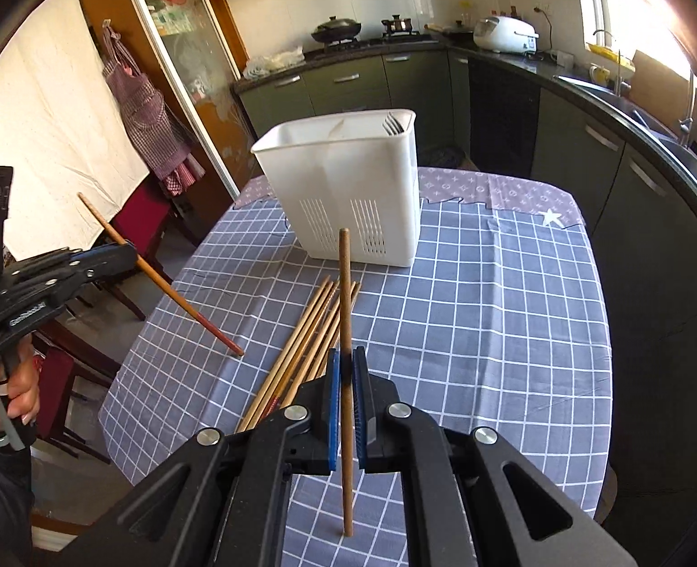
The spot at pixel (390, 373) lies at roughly 23.8 cm from the camera.
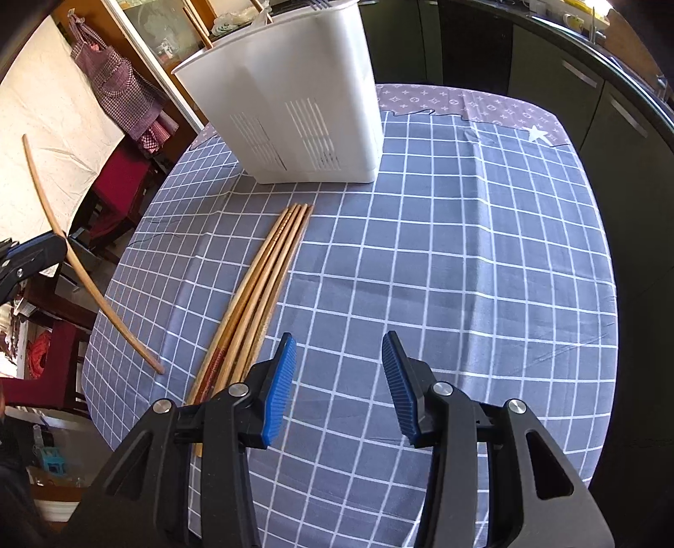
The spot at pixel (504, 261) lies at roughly 16.4 cm from the camera.
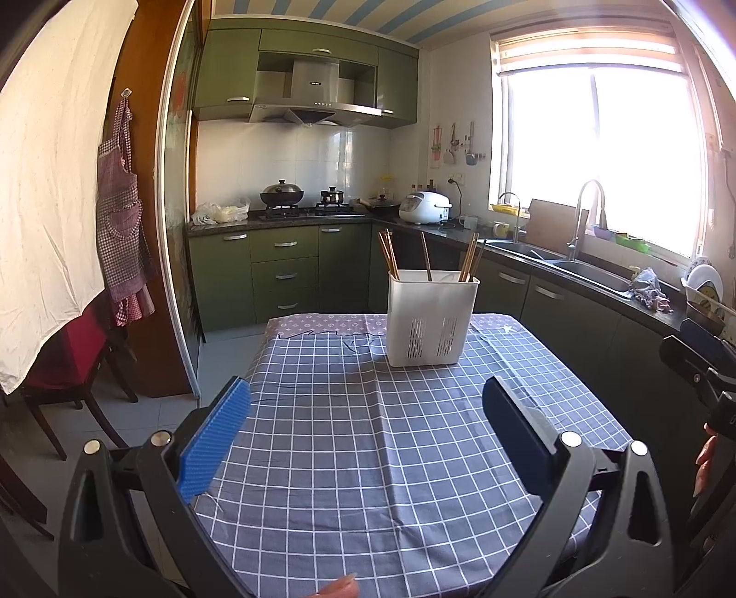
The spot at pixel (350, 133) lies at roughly 219.2 cm from the camera.
